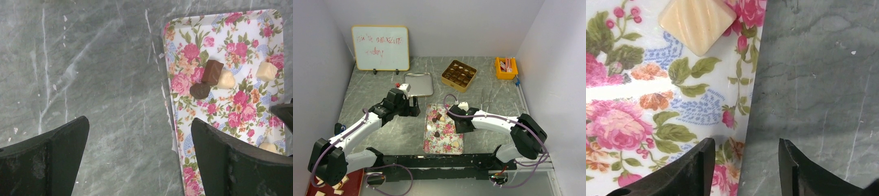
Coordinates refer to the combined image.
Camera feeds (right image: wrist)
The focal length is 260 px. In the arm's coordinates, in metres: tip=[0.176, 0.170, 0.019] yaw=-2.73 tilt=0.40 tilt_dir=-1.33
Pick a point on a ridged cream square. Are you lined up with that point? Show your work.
Ridged cream square: pixel (697, 14)
Spot straight below the gripper: (746, 143)
Error right in the picture: about -0.019 m
Error up in the picture: about 0.072 m
Picture right, in the arm's axes = (cos(yaw), sin(yaw)) = (cos(-2.73), sin(-2.73)) = (-0.916, -0.400)
Picture up, in the arm's axes = (-sin(yaw), cos(yaw)) = (0.400, -0.916)
Move = error right * picture right + error up * picture up = -0.019 * (-0.916, -0.400) + 0.072 * (0.400, -0.916) = (0.046, -0.058) m
Goal = tip + move = (0.176, 0.170) + (0.046, -0.058) = (0.222, 0.112) m
Distance to move = sqrt(0.046^2 + (-0.058)^2) = 0.074 m
Lined up (within 0.02 m)? 0.074 >= 0.02, so no
